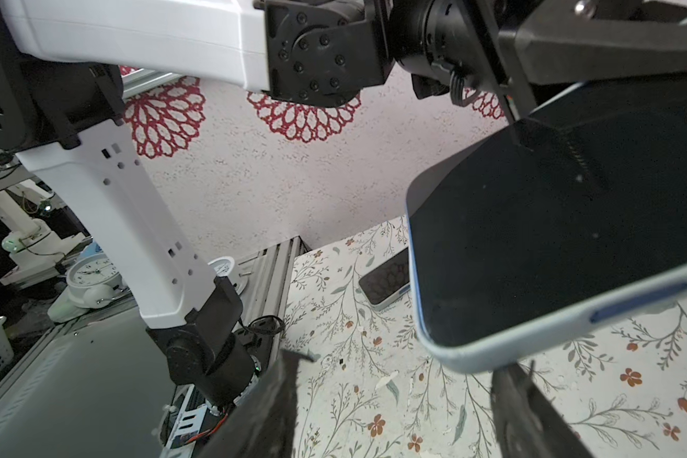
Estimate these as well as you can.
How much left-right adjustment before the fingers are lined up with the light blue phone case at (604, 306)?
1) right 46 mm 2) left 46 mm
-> 1
